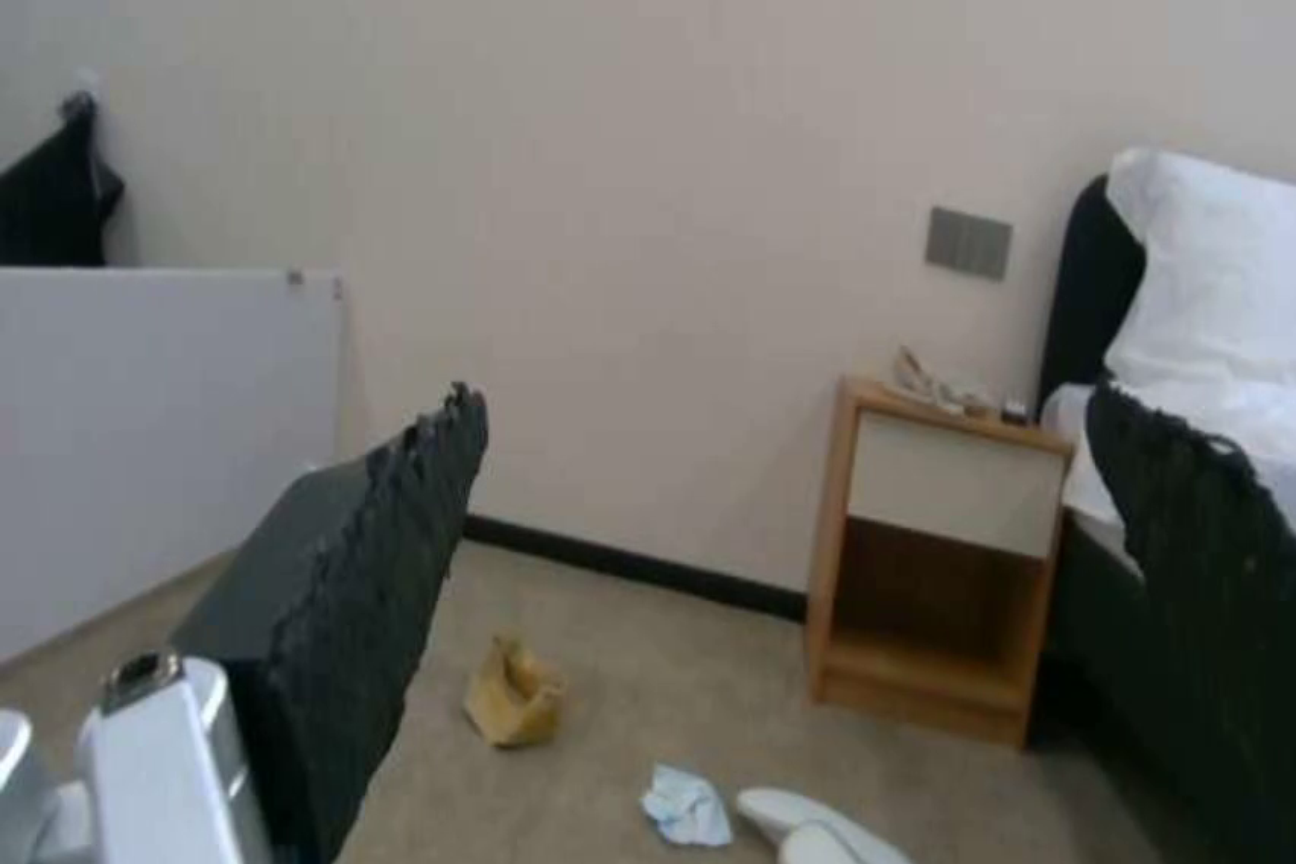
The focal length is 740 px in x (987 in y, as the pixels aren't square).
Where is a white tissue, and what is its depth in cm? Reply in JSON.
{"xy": [682, 803], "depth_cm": 100.9}
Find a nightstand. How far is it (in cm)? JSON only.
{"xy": [940, 504], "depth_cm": 129.7}
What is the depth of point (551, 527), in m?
1.649
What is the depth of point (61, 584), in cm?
101.8
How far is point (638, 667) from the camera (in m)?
1.337
